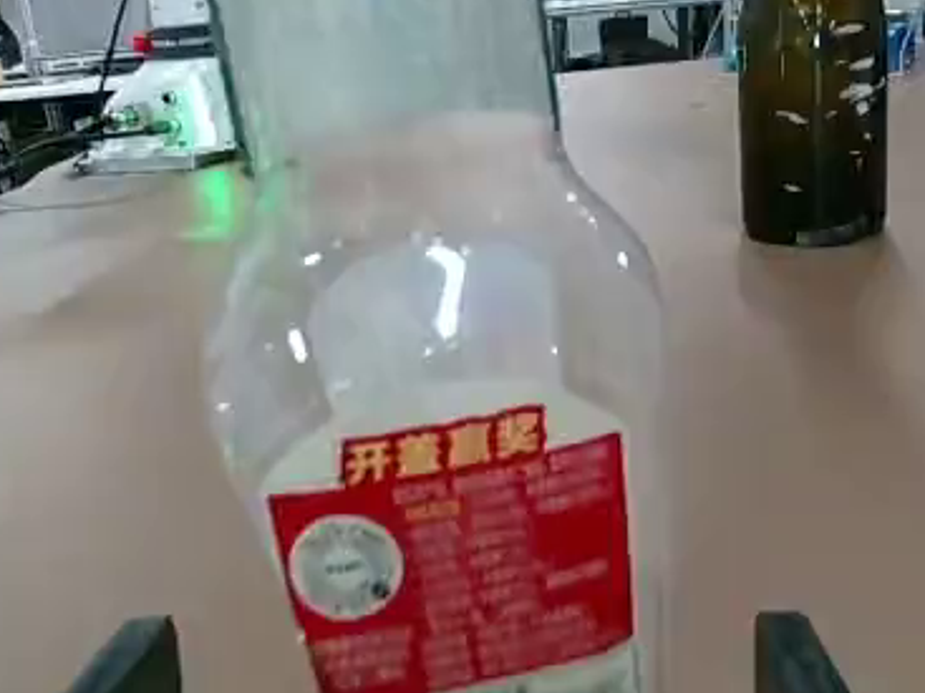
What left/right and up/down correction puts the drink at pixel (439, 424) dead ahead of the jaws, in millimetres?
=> 1 left, 44 up
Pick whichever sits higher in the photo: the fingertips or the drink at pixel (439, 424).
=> the drink at pixel (439, 424)
